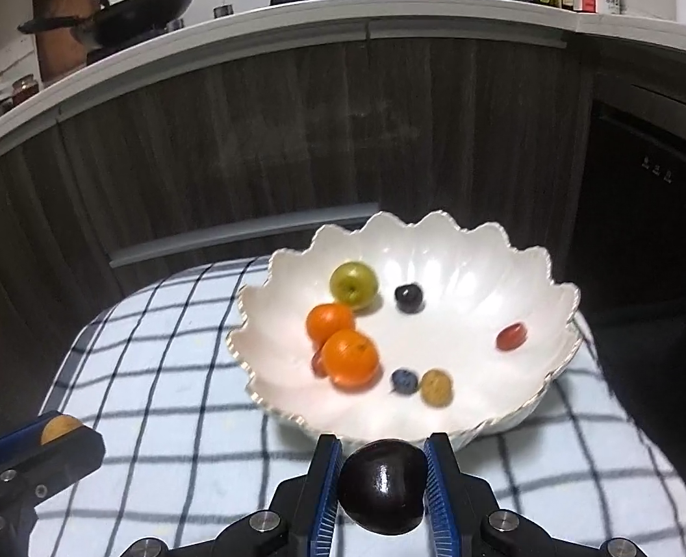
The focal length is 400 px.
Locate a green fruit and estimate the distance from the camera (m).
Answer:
(353, 282), 0.381 m

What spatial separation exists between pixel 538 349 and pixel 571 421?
66 millimetres

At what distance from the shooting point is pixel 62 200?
0.68 metres

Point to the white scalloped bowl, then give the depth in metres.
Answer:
(546,285), 0.323 metres

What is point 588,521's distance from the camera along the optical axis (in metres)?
0.19

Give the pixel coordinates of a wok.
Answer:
[143, 12]

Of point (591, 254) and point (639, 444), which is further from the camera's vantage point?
point (591, 254)

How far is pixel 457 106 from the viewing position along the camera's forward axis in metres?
0.64

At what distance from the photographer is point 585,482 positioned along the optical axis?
0.21 metres

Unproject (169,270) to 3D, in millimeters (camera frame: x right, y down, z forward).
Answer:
(-369, -27, 803)

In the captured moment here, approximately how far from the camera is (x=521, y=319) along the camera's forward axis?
0.34m

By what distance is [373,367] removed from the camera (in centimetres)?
31.0

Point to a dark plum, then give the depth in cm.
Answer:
(382, 495), 9.5 cm

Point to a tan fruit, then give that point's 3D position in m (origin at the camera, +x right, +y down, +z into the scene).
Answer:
[436, 388], at (0.069, 0.082, 0.286)

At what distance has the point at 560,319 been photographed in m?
0.29

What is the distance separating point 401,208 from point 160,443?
0.60 m

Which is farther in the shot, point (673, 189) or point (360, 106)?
point (360, 106)

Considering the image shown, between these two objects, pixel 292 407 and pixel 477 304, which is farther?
pixel 477 304

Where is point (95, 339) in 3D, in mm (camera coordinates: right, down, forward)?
(-311, 64, 430)

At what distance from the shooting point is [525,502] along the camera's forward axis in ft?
0.70

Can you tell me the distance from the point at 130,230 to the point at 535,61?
0.83 m

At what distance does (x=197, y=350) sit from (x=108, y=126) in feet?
1.69
